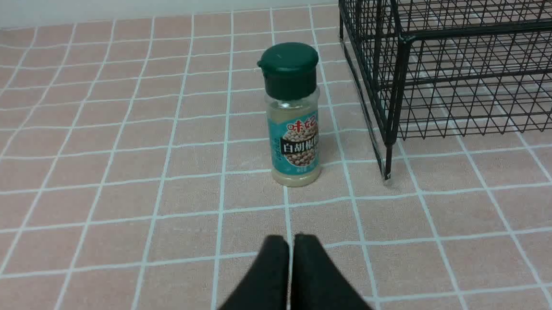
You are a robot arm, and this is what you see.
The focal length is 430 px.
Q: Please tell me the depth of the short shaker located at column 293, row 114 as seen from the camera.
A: Approximately 28.3 cm
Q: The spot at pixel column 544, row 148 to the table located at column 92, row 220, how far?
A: Approximately 34.8 cm
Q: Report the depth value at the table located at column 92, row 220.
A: Approximately 31.3 cm
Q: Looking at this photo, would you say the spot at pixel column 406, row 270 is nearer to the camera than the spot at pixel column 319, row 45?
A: Yes
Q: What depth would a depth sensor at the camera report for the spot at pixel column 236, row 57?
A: Approximately 47.8 cm
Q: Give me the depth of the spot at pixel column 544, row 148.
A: Approximately 34.3 cm
